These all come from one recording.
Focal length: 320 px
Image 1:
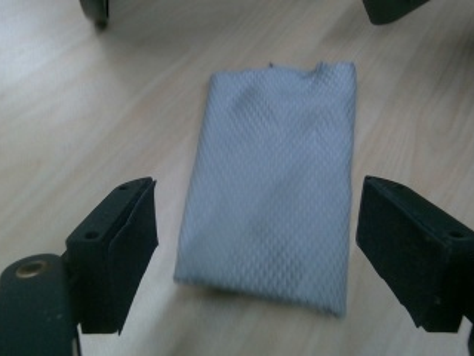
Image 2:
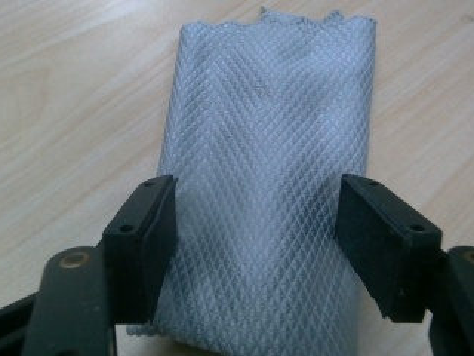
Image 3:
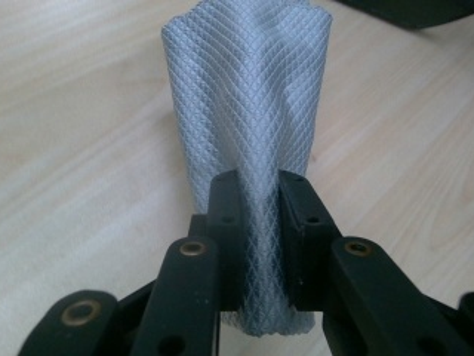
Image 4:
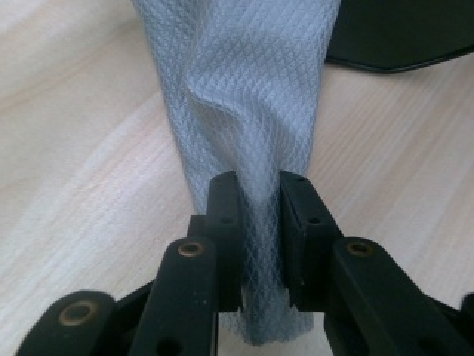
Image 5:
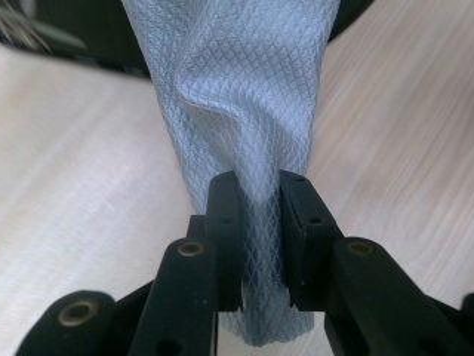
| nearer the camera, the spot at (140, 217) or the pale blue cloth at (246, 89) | the pale blue cloth at (246, 89) |
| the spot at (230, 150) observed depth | 9.1 cm |
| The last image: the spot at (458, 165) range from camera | 17.1 cm |
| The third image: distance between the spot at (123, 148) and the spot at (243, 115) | 8.7 cm |
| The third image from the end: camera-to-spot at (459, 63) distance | 24.1 cm |
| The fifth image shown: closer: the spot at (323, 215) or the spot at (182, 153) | the spot at (323, 215) |
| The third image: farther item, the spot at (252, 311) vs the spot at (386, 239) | the spot at (386, 239) |
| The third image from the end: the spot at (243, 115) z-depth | 9.9 cm |
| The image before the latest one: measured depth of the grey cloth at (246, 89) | 9.3 cm |
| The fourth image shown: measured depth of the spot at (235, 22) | 9.1 cm |
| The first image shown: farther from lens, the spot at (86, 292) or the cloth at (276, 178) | the cloth at (276, 178) |
